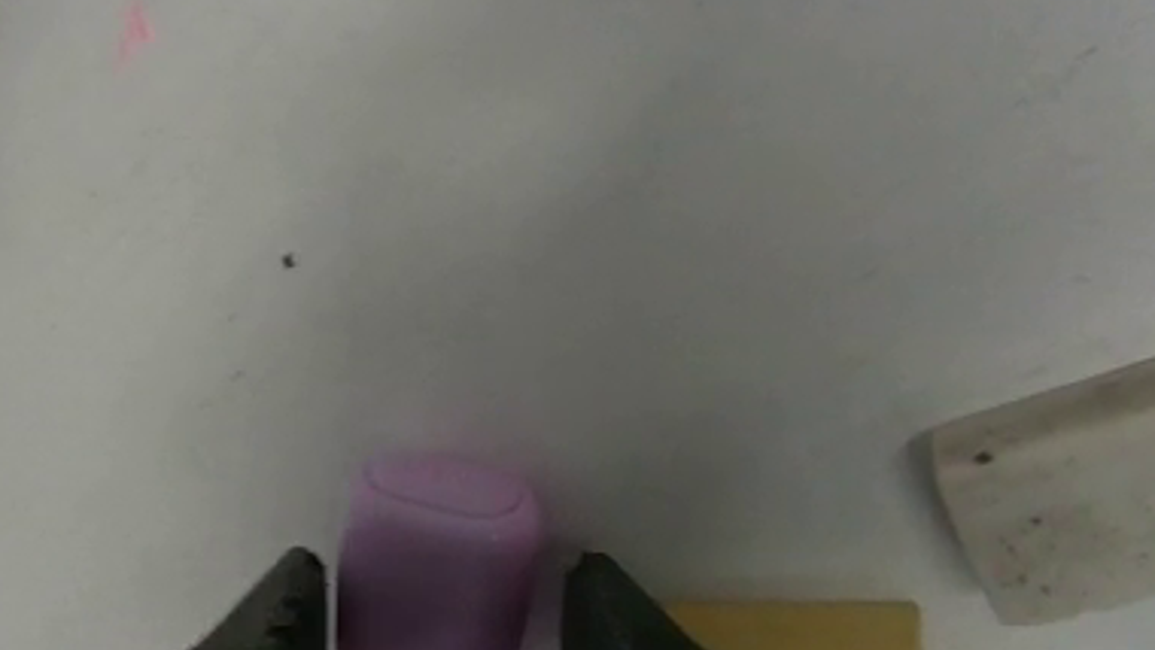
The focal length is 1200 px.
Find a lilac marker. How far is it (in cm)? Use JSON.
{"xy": [442, 533], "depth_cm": 13.5}
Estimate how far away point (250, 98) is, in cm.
13.6
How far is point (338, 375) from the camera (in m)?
0.148
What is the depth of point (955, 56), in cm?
11.2
